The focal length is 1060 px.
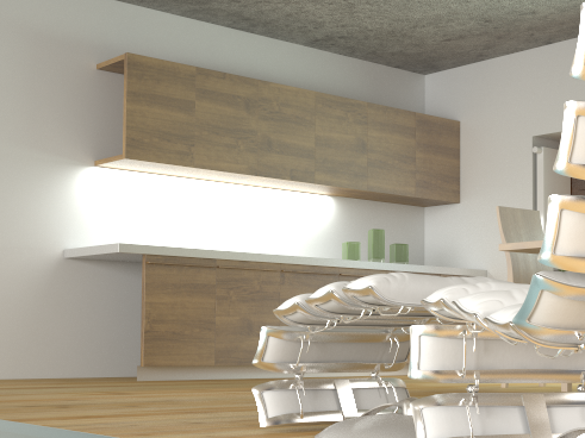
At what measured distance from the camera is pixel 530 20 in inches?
289

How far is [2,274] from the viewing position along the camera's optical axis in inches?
247

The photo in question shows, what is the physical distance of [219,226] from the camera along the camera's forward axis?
7353 mm

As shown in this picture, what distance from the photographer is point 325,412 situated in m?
3.03

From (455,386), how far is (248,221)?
221 cm

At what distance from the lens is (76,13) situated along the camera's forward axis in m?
6.76

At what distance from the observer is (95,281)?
6.68 meters

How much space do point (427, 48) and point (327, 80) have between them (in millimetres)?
787

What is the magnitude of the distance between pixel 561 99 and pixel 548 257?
6.23 meters

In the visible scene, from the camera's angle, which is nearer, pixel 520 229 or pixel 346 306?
pixel 346 306

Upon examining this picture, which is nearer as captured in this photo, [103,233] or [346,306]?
[346,306]

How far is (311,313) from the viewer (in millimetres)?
2849

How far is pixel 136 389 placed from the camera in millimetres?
5190

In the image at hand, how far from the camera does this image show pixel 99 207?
22.1 feet

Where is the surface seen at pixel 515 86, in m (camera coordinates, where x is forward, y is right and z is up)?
(8.12, 1.69, 1.01)

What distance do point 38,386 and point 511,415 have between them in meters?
3.59

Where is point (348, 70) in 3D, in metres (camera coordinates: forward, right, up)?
(8.28, 0.43, 1.15)

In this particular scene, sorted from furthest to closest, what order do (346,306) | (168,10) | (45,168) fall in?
(168,10), (45,168), (346,306)

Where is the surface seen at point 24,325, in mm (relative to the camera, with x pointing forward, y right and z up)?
(6342, -1622, -645)

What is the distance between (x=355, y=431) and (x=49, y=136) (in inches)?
172

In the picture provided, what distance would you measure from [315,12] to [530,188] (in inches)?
83.8

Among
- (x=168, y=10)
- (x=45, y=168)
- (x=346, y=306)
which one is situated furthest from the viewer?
(x=168, y=10)

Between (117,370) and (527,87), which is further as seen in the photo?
(527,87)
